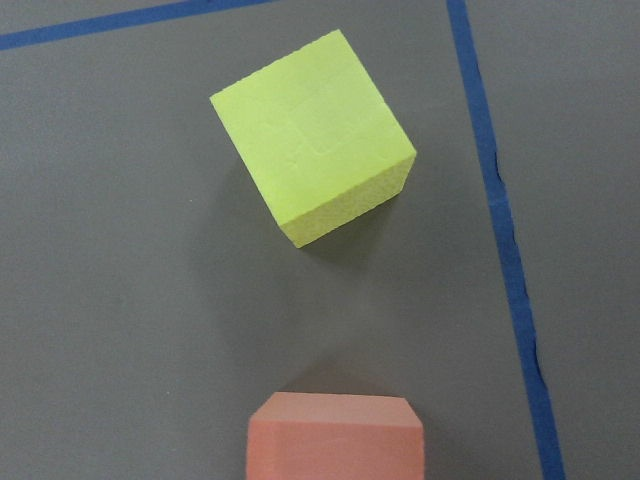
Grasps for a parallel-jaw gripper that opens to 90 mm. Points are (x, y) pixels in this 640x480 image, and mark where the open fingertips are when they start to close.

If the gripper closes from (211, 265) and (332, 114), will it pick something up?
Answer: No

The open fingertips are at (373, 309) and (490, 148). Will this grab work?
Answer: No

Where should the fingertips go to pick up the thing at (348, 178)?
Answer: [[237, 194], [396, 107]]

